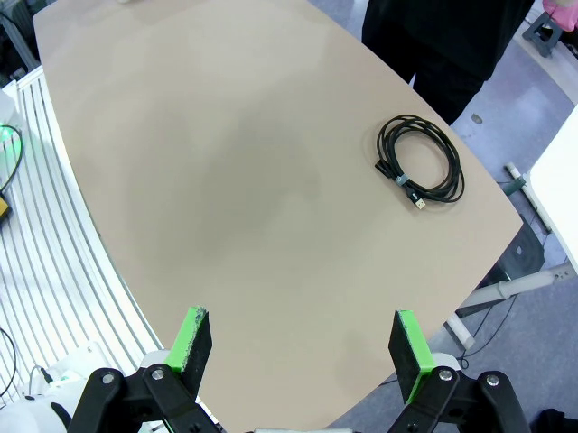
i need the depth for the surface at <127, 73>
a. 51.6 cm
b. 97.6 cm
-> a. 51.6 cm
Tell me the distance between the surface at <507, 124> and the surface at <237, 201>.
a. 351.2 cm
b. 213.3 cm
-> b. 213.3 cm
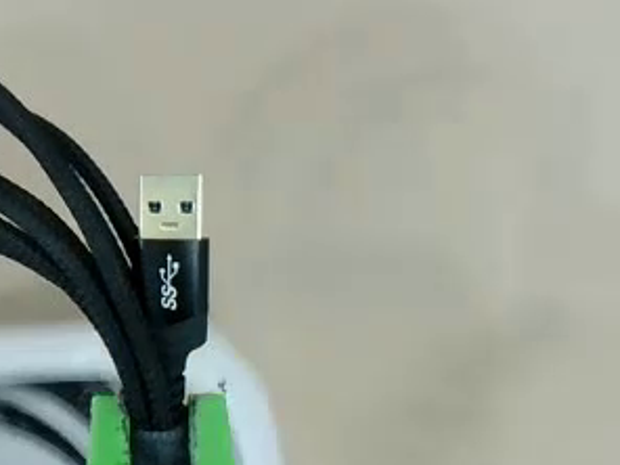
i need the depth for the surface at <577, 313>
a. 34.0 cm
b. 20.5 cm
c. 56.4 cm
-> a. 34.0 cm
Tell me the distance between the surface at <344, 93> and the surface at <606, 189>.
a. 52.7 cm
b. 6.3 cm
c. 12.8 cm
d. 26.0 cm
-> c. 12.8 cm
